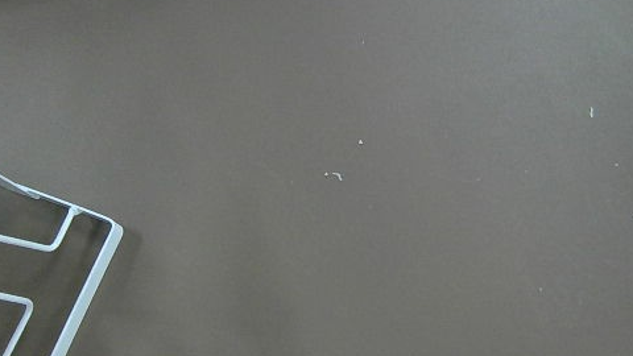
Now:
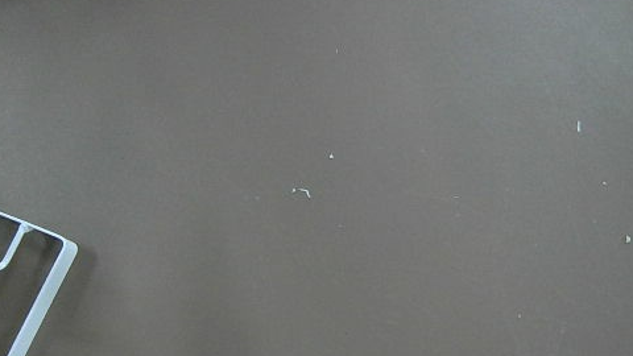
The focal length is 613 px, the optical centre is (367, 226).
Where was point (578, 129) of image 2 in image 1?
[591, 115]
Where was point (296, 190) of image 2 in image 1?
[328, 174]
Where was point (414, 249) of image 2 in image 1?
[440, 228]
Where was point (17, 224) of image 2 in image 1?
[67, 208]
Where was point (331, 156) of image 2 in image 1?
[360, 141]
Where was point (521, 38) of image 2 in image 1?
[536, 30]
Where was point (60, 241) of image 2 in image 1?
[107, 223]
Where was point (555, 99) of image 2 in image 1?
[569, 87]
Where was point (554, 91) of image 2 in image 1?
[568, 79]
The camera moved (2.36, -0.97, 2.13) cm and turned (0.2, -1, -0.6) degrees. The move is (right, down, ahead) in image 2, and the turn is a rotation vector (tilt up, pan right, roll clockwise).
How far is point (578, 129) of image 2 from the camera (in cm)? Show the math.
Same point in image 1: (591, 115)
Lens distortion: small
Corrected for the turn = (591, 115) rotated by (-0.2, 1, 0.6) degrees = (604, 119)
Shift in x = 604 − 578 = 26 px
Pixels from centre = 604 − 367 = 237 px
Depth = (focal length × move right − pixels from centre × move ahead) / shift = (613 × 2.36 − 237 × 2.13) / 26 = (1446.68 − 504.81) / 26 = 941.87 / 26 = 36.2 cm
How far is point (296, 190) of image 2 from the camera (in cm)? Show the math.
Same point in image 1: (328, 174)
Lens distortion: small
Corrected for the turn = (328, 174) rotated by (-0.2, 1, 0.6) degrees = (339, 176)
Shift in x = 339 − 296 = 43 px
Pixels from centre = 339 − 367 = -28 px
Depth = (focal length × move right − pixels from centre × move ahead) / shift = (613 × 2.36 − (-28) × 2.13) / 43 = (1446.68 − (-59.64)) / 43 = 1506.32 / 43 = 35.0 cm
